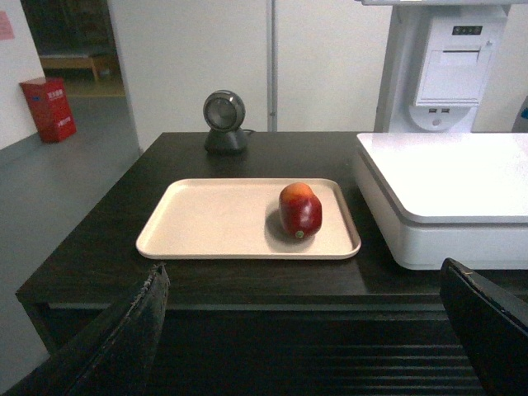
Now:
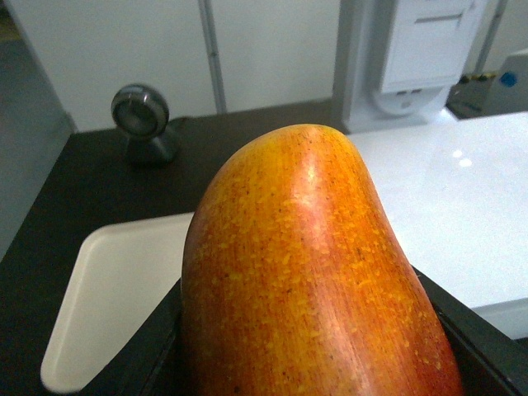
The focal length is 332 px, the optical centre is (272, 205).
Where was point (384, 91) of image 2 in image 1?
[417, 105]
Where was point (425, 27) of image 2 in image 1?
[451, 57]
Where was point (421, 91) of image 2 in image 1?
[449, 111]
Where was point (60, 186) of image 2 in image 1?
[152, 158]
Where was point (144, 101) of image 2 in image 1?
[230, 101]
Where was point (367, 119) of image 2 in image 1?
[403, 132]
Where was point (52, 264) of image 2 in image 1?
[144, 197]
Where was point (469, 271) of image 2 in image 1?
[473, 200]
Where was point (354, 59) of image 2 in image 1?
[395, 82]
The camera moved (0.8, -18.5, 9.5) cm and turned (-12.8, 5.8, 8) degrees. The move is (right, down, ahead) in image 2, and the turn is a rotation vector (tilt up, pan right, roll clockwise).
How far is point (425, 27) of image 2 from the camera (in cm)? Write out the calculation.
Match in image 1: (451, 57)
Lens distortion: small
Without the rotation = (451, 57) rotated by (12.8, -5.8, -8) degrees = (403, -58)
Disparity in y = -58 - 27 = -85 px
Pixels from centre = -58 - 205 = -263 px
Depth = (focal length * move down - pixels from centre * move ahead) / disparity = (332 * (-18.5) - (-263) * 9.5) / (-85) = (-6142 - (-2498.5)) / (-85) = -3643.5 / (-85) = 42.9 cm
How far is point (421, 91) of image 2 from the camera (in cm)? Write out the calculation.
Match in image 1: (449, 111)
Lens distortion: small
Without the rotation = (449, 111) rotated by (12.8, -5.8, -8) degrees = (403, 7)
Disparity in y = 7 - 91 = -84 px
Pixels from centre = 7 - 205 = -198 px
Depth = (focal length * move down - pixels from centre * move ahead) / disparity = (332 * (-18.5) - (-198) * 9.5) / (-84) = (-6142 - (-1881)) / (-84) = -4261 / (-84) = 50.7 cm
